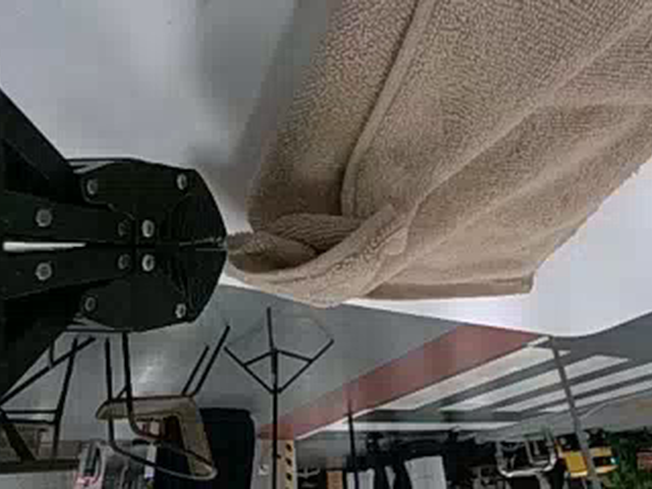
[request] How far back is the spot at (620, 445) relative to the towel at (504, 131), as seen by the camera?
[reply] about 801.3 cm
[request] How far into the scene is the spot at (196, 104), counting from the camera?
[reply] about 19.6 cm
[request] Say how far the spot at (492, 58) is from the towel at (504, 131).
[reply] about 4.1 cm
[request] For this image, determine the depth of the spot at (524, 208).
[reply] about 27.0 cm
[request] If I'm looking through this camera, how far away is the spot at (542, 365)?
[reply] about 383.5 cm
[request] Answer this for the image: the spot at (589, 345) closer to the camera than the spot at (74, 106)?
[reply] no
